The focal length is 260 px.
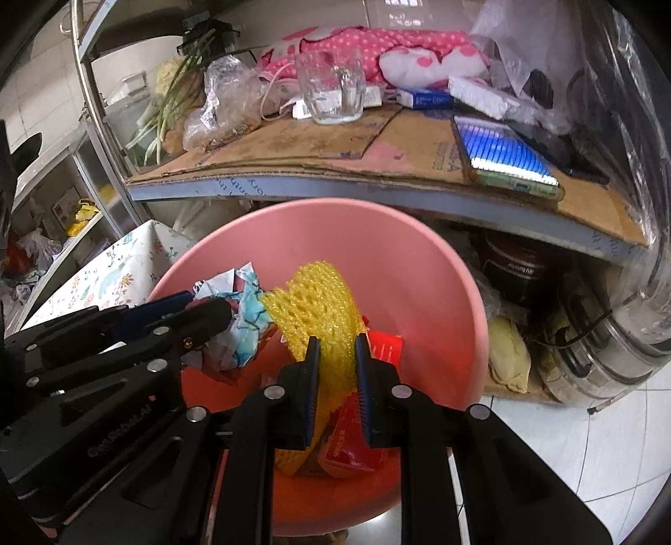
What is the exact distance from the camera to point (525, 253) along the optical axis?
0.390 metres

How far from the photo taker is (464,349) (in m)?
0.116

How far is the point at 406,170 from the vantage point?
7.06 inches

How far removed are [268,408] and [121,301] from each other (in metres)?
0.210

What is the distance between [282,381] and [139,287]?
20.6 centimetres

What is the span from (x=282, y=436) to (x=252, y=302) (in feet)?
0.296

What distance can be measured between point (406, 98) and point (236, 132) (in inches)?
9.73

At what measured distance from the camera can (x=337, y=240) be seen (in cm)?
21.2

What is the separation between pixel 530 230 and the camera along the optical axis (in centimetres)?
16.5

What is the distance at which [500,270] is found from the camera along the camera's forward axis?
1.375 ft

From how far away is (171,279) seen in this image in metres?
0.176

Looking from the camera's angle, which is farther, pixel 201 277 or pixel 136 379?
pixel 201 277

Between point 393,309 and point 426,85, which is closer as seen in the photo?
point 393,309

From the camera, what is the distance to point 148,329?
87 mm

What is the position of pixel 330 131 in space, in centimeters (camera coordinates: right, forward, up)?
(-0.7, 25.1, 15.9)

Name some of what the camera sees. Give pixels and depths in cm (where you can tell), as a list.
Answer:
- yellow foam net [319,294]
- paper [248,319]: 14.0 cm
- red wrapper [386,346]: 24.2 cm

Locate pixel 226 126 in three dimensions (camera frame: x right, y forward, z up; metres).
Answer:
(-0.150, 0.287, 0.205)

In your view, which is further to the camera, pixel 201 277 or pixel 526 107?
pixel 526 107
